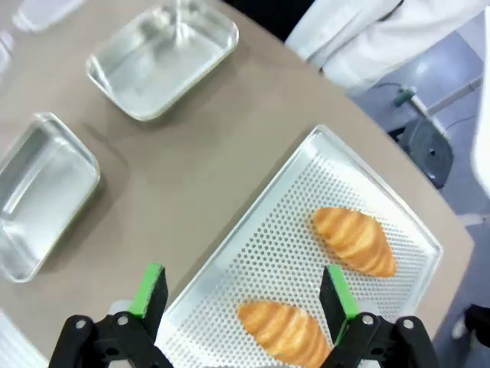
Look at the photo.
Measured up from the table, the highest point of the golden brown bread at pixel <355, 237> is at 53 millimetres.
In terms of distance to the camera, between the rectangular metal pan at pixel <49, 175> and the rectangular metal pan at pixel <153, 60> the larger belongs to the rectangular metal pan at pixel <153, 60>.
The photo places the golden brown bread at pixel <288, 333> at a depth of 283 millimetres.
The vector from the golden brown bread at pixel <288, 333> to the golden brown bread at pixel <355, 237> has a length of 140 millimetres.
